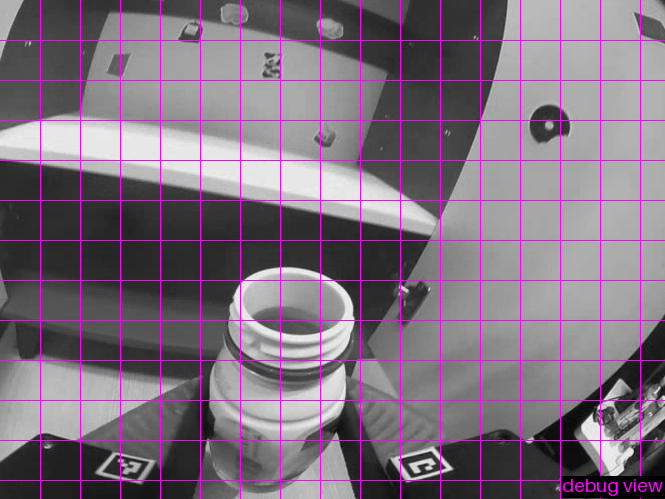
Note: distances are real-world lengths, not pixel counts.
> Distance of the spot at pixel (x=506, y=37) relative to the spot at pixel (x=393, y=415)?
My estimate is 39.2 cm.
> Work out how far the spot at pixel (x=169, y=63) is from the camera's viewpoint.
37.5 cm from the camera.
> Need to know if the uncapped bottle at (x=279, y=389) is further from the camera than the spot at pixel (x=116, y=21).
no
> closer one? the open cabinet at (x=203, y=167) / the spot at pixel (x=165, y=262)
Going with the open cabinet at (x=203, y=167).
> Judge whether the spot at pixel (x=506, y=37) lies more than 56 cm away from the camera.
no
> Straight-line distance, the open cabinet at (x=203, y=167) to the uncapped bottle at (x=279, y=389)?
Straight line: 25.0 cm.
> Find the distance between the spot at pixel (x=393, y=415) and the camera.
It's roughly 10.7 cm from the lens.
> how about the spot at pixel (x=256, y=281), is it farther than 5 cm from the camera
yes
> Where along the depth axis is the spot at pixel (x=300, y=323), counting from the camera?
Close to 11.0 cm.
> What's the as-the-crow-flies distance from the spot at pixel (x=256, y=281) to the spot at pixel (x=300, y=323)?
Roughly 2.5 cm.
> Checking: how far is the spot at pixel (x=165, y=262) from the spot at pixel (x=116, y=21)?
Best guess: 45.3 cm.
